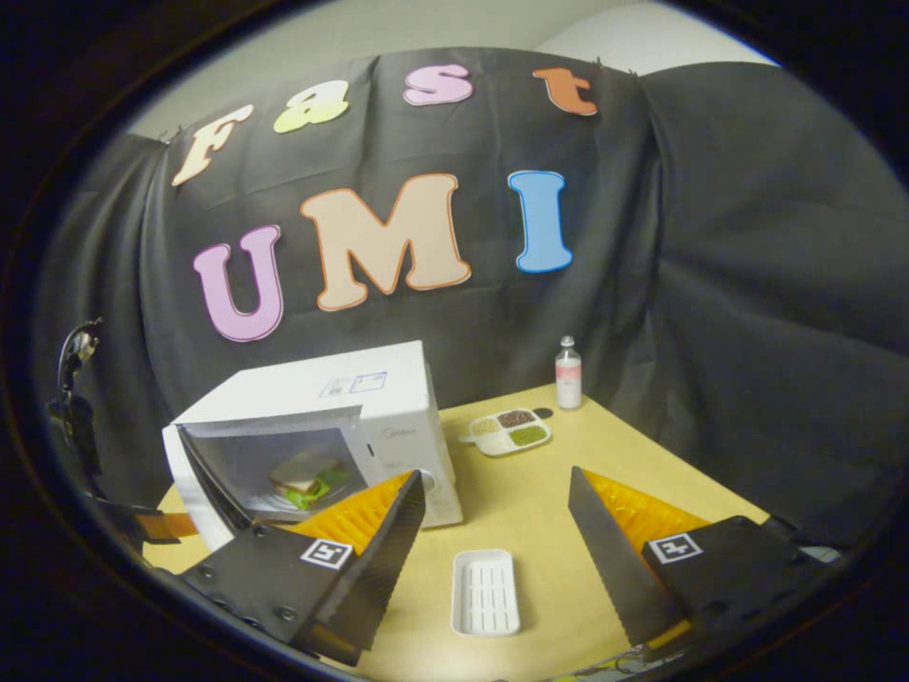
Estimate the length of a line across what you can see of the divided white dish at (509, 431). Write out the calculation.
True span ≈ 16.8 cm
Edges: (469, 442), (545, 422)
Span in the image = √((545 − 469)² + (442 − 422)²) = 79 px
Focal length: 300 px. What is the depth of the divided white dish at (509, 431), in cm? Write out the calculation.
Distance from the camera = focal length × true span ÷ span in the image = 300 × 16.8 ÷ 79 = 63.8 cm
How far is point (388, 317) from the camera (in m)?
0.66
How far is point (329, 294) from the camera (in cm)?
59.6
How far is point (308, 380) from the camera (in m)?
0.39
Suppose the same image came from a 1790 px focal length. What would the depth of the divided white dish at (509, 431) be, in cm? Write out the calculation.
Distance from the camera = focal length × true span ÷ span in the image = 1790 × 16.8 ÷ 79 = 380.7 cm
